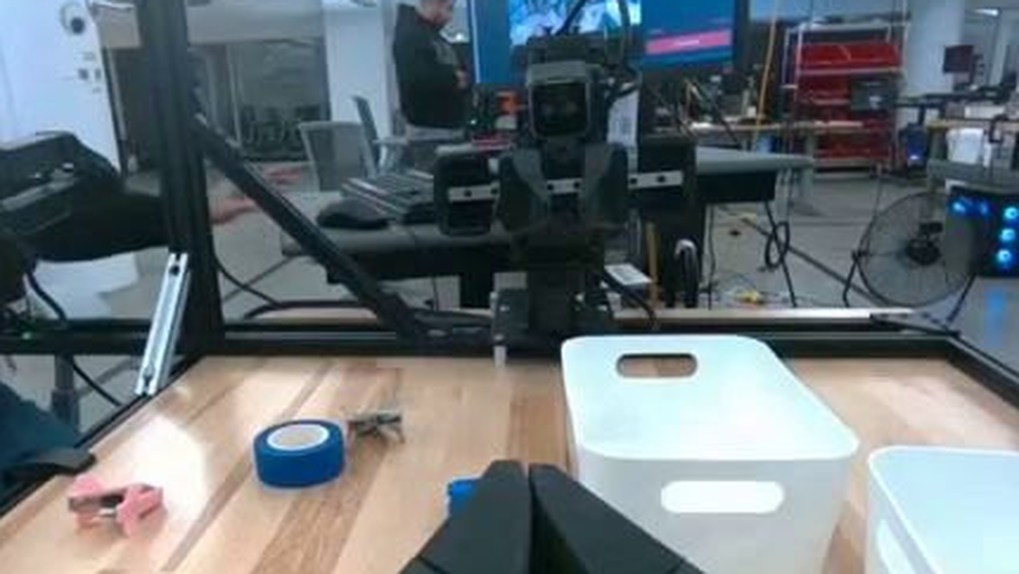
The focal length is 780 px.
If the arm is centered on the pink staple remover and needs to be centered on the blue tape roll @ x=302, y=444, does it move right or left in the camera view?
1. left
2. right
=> 2.
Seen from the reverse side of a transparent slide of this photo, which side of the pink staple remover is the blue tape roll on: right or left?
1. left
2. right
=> 1.
